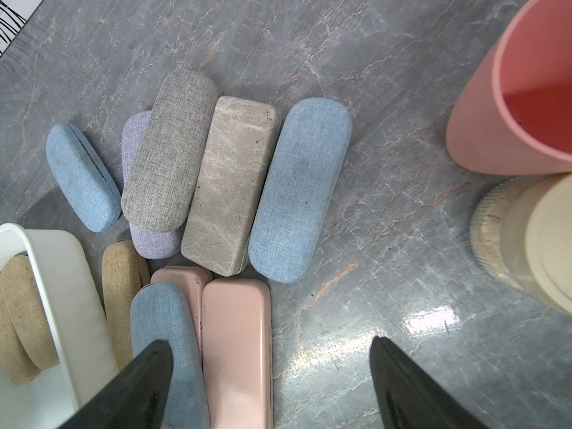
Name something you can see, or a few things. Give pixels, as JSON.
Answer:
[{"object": "pink cup", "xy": [547, 93]}]

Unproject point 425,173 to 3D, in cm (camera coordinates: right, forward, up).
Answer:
(12.0, 21.6, 3.3)

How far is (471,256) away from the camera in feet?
0.680

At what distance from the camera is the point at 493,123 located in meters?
0.122

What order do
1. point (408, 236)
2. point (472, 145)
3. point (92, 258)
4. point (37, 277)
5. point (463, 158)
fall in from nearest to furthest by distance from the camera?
point (472, 145) → point (463, 158) → point (408, 236) → point (37, 277) → point (92, 258)

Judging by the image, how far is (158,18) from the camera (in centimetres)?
29.9

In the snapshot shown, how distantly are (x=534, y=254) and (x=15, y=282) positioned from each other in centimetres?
55.5

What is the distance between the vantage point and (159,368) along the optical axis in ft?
0.274

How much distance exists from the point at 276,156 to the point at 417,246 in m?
0.144

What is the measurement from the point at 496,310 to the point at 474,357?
0.041m

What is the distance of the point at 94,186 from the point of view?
286mm

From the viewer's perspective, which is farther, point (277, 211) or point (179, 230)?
point (179, 230)

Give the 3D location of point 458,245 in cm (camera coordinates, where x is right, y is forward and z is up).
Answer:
(14.3, 21.0, -2.4)

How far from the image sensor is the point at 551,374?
194mm

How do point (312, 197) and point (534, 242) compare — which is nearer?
point (534, 242)

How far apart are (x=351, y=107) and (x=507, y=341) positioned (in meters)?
0.223

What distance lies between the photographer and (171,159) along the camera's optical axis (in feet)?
0.738

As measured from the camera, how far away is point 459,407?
0.065 meters
